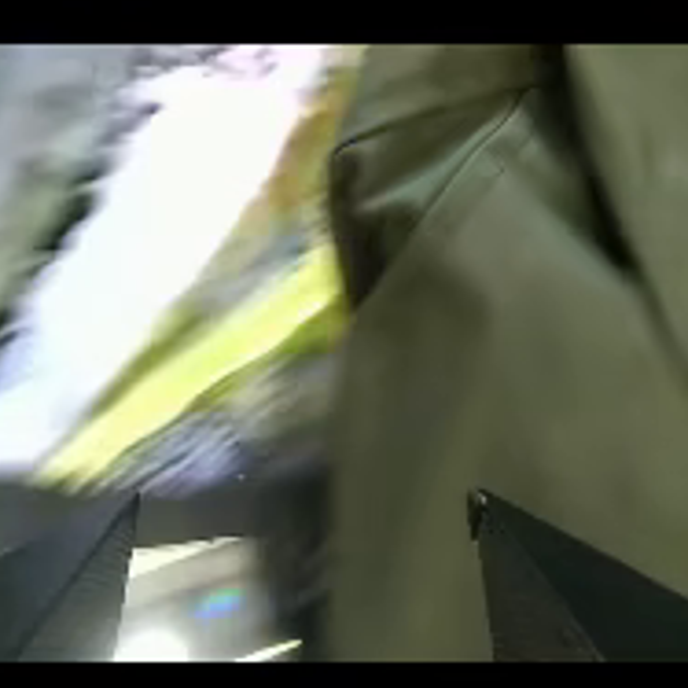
Depth to the surface at [200, 638], please. Report lengths in centimeters. Digits only.
Answer:
28.2
Guess how far the surface at [259, 90] is from the lens. Report lengths in centimeters. Digits only.
Answer:
26.5
Does the surface at [347, 71] sit beyond the 20 cm mark from the camera? Reply YES or NO.
Answer:
YES
distance camera the surface at [160, 207]
Report lengths in centimeters. Digits only.
Answer:
26.1
